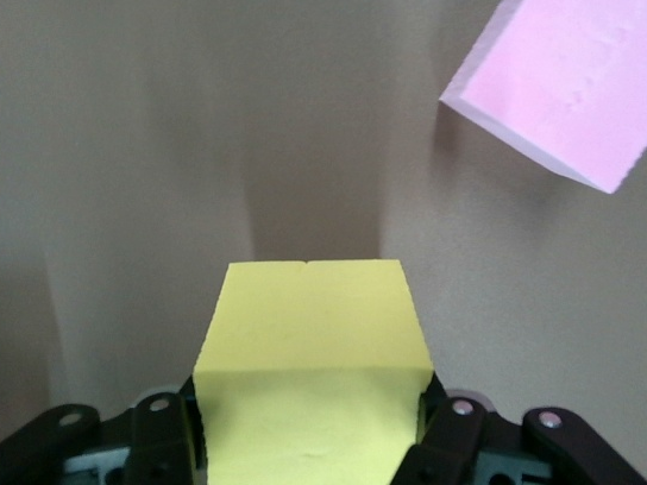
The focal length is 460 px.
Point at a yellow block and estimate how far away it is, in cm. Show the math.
Pixel: (313, 371)
Opposite edges: (194, 372), (432, 372)
Apparent span = 432 - 194 = 238 px
True span ~ 5.8 cm
Depth = focal length * true span / apparent span = 460 * 5.8 / 238 = 11.2 cm
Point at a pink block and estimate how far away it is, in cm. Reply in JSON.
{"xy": [585, 60], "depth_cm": 15.1}
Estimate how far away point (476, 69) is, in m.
0.157
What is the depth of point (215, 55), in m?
0.218
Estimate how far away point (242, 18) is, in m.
0.214
